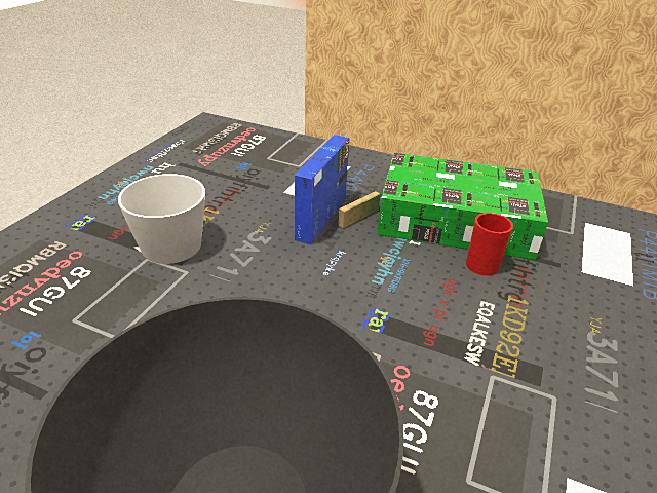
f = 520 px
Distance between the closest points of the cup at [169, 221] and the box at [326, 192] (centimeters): 8 cm
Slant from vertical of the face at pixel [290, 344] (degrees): 14°
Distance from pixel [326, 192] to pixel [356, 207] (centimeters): 4 cm
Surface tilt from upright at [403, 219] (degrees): 0°
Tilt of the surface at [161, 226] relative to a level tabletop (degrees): 82°
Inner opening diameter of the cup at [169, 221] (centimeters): 7 cm
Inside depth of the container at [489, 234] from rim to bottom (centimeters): 4 cm
